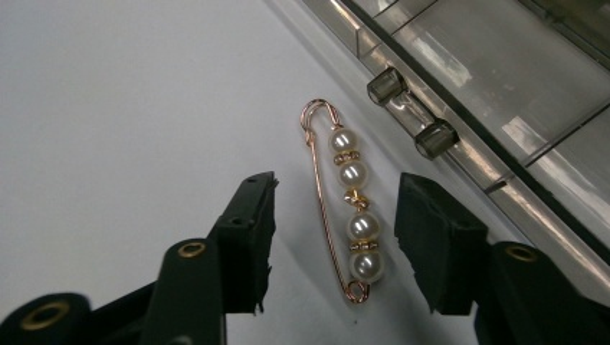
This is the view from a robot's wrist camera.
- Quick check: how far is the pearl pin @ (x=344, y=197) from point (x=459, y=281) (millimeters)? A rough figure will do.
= 53
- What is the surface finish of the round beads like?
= Smooth and shiny, like pearls
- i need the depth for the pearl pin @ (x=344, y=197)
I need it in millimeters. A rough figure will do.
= 115
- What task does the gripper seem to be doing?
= Probably picking up the beaded pin
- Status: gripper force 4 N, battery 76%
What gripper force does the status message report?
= 4 N
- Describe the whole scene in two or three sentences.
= A gold-coloured safety pin decorated with four pearl-like beads lies on a plain, pale surface between two black gripper fingers. A clear plastic case with compartments and a latch sits at the upper right.
